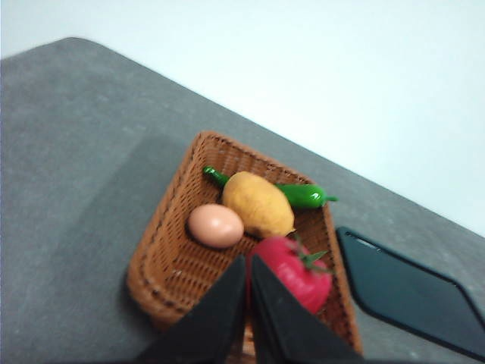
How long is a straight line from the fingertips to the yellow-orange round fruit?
25.6 cm
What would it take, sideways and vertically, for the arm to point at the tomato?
4.1 cm to the right and 10.5 cm down
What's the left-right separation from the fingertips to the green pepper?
6.9 cm to the right
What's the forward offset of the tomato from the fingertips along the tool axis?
13.4 cm
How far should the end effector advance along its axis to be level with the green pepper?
30.0 cm
